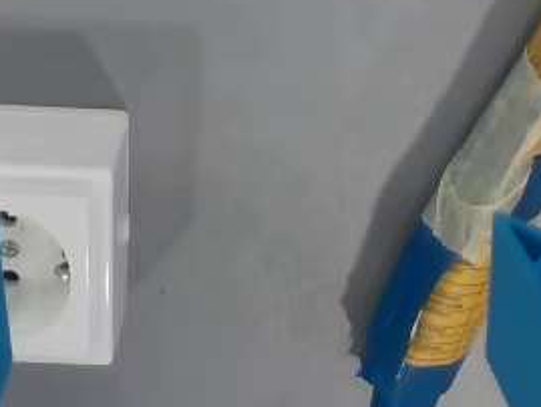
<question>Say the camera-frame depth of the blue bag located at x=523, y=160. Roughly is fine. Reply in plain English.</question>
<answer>Its depth is about 338 millimetres.</answer>
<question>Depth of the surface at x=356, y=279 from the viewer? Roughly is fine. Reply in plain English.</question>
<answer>That's 394 millimetres.</answer>
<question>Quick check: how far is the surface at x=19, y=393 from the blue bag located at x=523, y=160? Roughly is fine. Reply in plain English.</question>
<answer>roughly 186 millimetres</answer>
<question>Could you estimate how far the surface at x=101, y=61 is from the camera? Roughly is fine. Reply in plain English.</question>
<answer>Maybe 360 millimetres.</answer>
